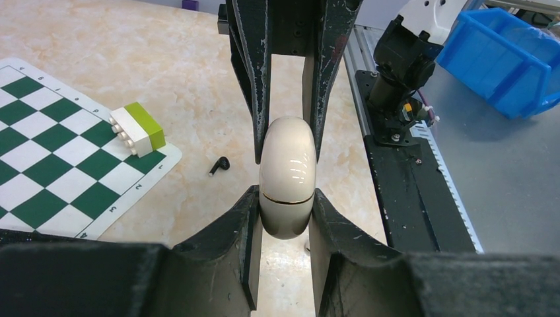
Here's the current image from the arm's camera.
Input: Estimate the physical length of the case from the picture.
Output: Approx. 0.052 m
Input: Jaw opening for the case?
Output: Approx. 0.022 m
Input: Checking: how far is the blue bin from my camera right now?
Output: Approx. 0.540 m
Input: How far is the blue bin at column 508, row 59 from the yellow-green block at column 149, row 125?
Output: Approx. 0.644 m
Input: checking depth order, the case or the yellow-green block nearer the camera?
Output: The case
